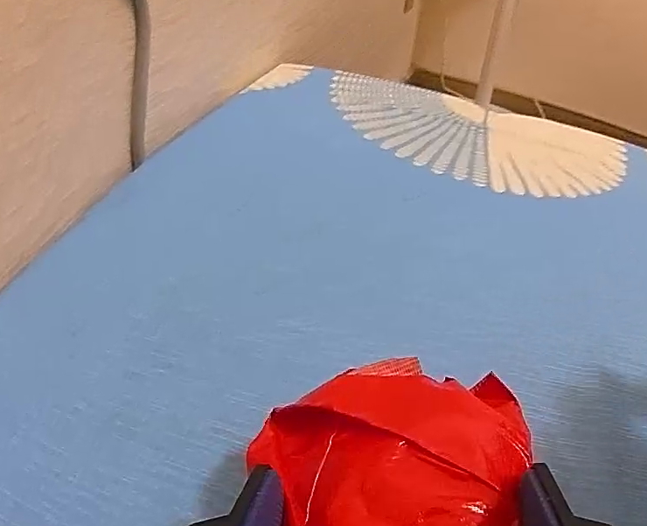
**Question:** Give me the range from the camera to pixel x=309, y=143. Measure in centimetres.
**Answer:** 36.0 centimeters

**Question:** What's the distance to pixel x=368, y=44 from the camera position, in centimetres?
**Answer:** 85.4 centimeters

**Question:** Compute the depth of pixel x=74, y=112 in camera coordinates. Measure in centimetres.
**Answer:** 24.5 centimeters

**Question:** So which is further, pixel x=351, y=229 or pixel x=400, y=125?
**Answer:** Pixel x=400, y=125

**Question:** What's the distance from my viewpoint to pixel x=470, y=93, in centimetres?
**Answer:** 135.7 centimeters

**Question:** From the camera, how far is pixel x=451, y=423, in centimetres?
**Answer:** 12.0 centimeters

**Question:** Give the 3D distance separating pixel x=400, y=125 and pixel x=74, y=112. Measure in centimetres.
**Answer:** 24.5 centimeters

